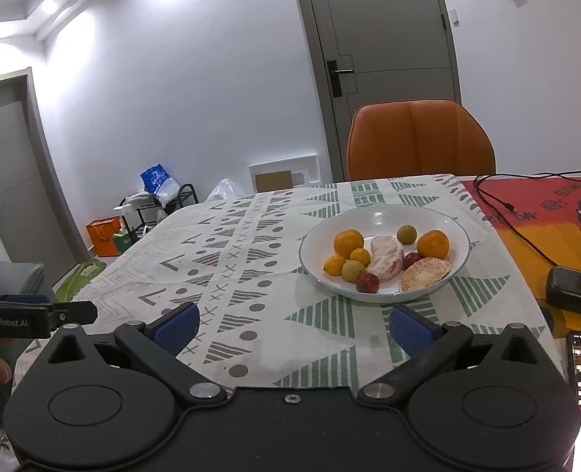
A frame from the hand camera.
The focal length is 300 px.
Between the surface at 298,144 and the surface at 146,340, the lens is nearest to the surface at 146,340.
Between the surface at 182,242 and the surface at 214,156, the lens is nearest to the surface at 182,242.
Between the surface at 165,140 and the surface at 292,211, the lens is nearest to the surface at 292,211.
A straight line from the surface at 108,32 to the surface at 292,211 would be 2.35 metres long.
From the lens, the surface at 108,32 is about 1.58 metres away.
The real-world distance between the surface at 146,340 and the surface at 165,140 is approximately 2.21 metres.
